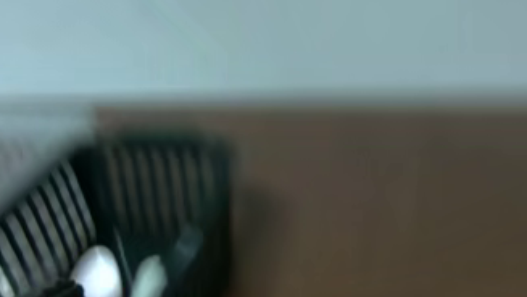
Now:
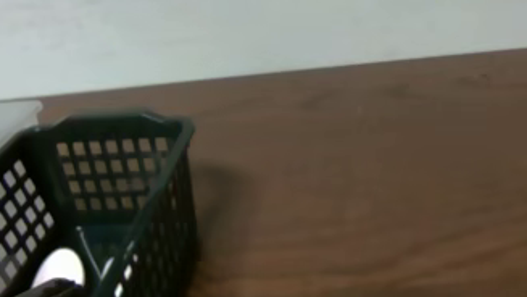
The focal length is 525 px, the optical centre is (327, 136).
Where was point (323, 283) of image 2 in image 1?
out of view
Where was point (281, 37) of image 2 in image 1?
[323, 64]
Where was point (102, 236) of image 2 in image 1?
[138, 243]
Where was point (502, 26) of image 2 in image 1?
out of view
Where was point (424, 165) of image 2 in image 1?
[457, 203]
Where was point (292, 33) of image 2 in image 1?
[334, 60]
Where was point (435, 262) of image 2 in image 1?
out of view
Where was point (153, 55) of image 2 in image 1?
[198, 70]
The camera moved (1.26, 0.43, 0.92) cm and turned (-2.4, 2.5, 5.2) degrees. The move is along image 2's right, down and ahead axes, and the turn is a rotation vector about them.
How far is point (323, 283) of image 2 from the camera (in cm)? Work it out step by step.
Match in image 1: out of view, so can't triangulate
Depth by eye ≈ 33.3 cm
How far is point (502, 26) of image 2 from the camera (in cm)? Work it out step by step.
Match in image 1: out of view, so can't triangulate
Depth by eye ≈ 61.8 cm
